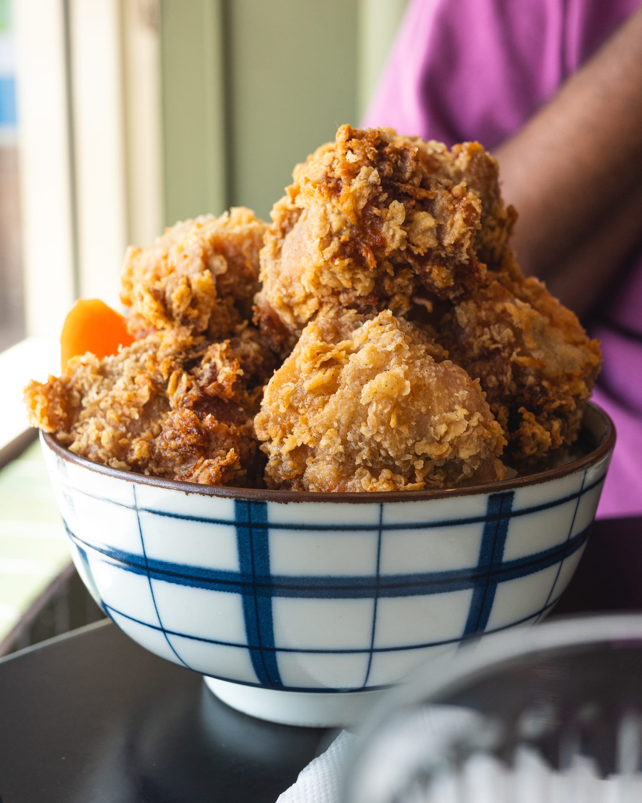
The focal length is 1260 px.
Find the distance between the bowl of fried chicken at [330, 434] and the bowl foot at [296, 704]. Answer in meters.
Approximately 0.076 meters.
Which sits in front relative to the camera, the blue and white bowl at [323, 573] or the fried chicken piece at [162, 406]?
The blue and white bowl.
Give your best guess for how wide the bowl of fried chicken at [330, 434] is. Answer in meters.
Approximately 0.152 meters.
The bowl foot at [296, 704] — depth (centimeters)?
Approximately 34.3 centimeters.
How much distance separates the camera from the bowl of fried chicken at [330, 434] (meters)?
Approximately 0.327 meters.
